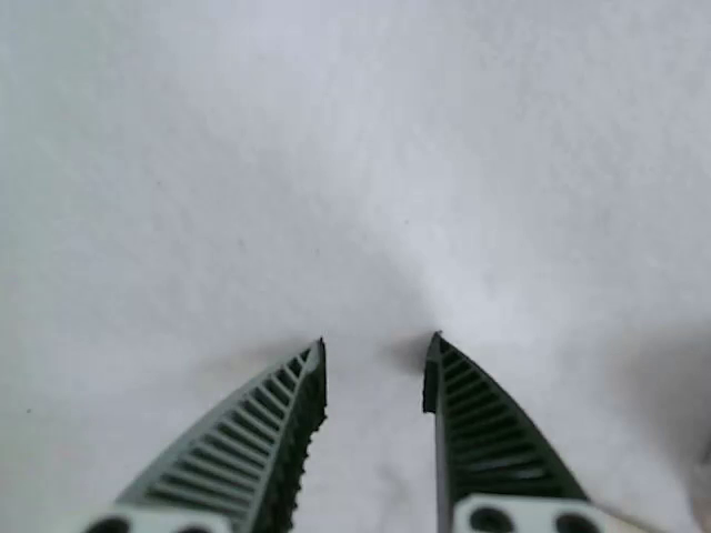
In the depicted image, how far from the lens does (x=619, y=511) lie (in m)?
0.130

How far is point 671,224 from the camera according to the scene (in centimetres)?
11.8

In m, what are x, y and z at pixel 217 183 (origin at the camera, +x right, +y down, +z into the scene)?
(-0.033, -0.020, 0.120)

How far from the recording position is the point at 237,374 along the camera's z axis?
5.06 inches

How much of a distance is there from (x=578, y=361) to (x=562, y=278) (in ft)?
0.071

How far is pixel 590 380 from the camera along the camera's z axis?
0.411 feet

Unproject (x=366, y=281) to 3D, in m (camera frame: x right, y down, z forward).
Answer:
(0.003, 0.003, 0.123)

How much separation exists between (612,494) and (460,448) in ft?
0.251

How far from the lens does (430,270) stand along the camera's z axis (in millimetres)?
122

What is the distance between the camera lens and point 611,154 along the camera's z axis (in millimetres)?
116

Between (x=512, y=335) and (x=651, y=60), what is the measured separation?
0.070 meters

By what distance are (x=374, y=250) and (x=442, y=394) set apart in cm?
4.2

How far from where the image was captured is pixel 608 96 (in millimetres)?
114

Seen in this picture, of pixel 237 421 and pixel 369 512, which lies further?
pixel 369 512

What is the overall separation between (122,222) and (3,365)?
2.02 inches

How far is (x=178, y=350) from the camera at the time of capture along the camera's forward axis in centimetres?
12.8

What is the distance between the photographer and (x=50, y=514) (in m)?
0.139

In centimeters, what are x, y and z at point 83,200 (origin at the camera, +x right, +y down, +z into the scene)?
(-6.6, -1.6, 12.2)

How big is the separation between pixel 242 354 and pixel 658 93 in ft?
0.380
